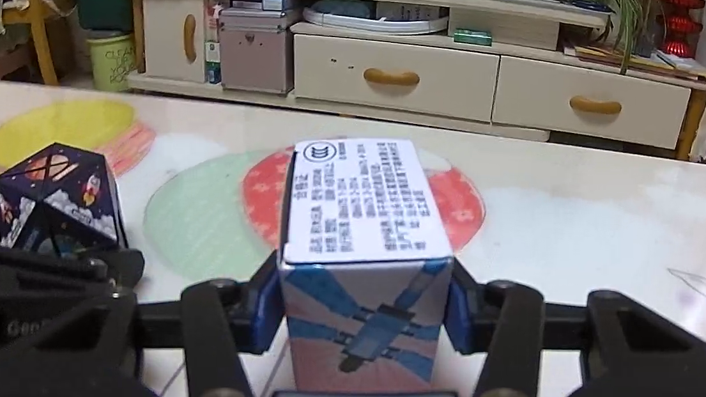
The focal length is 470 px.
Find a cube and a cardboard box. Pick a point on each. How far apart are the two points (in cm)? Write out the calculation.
Cube: pixel (60, 197), depth ≈ 16.8 cm
Cardboard box: pixel (365, 254), depth ≈ 9.9 cm
Difference in the image plane ≈ 12.8 cm
Depth difference = 16.8 - 9.9 = 6.9 cm
Straight-line distance = √(difference in the image plane² + depth difference²) = √(12.8² + 6.9²) = 14.5 cm
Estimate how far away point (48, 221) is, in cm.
16.5
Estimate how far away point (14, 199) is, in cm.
16.3
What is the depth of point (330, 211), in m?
0.114
